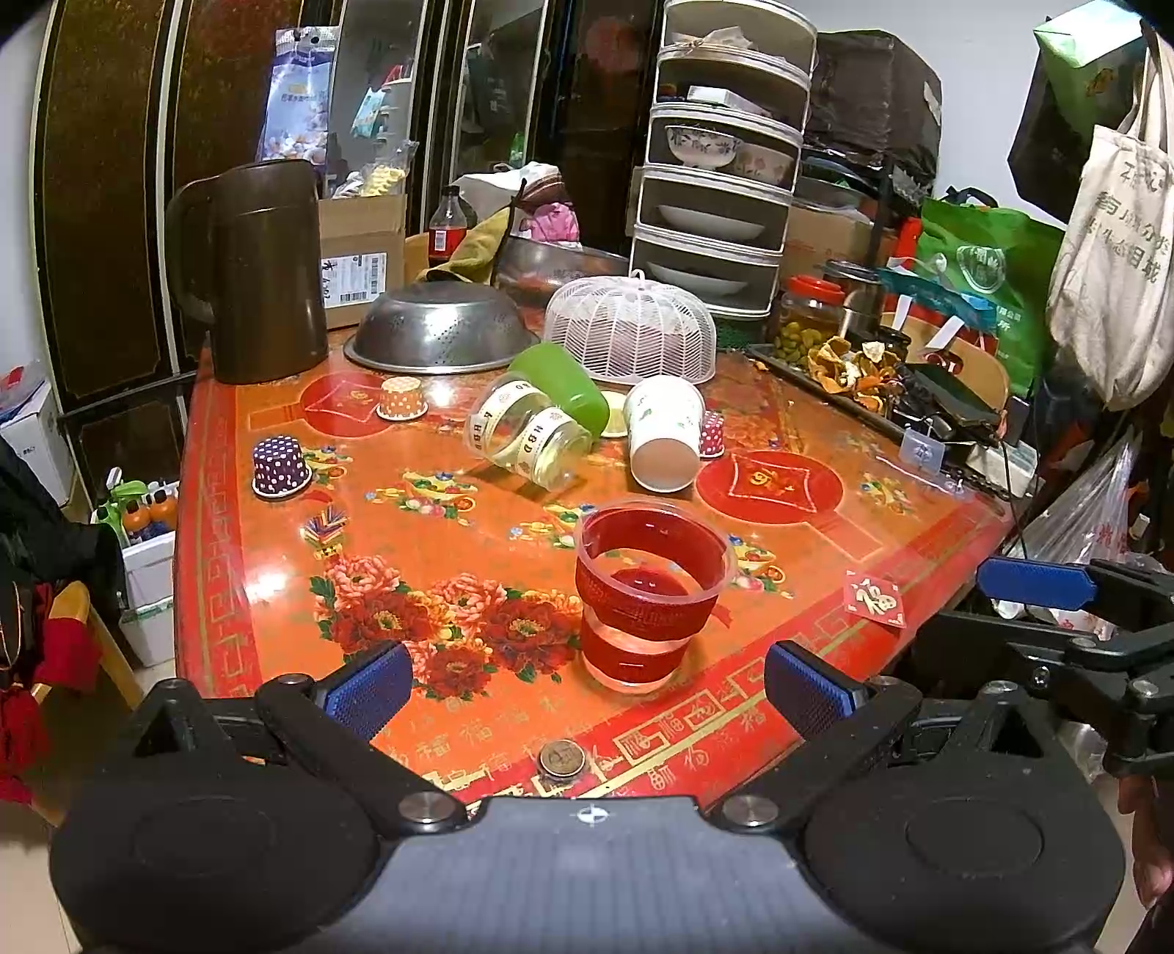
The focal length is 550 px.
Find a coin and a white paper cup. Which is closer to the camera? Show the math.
Coin: pixel (562, 760), depth ≈ 22.3 cm
White paper cup: pixel (665, 431), depth ≈ 38.8 cm
Comparison: 22.3 < 38.8
Answer: coin
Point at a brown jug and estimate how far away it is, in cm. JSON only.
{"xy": [254, 272], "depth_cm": 46.8}
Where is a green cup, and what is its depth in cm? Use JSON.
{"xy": [563, 386], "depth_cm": 42.8}
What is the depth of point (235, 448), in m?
0.411
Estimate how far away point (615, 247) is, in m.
1.468
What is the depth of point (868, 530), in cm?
41.7
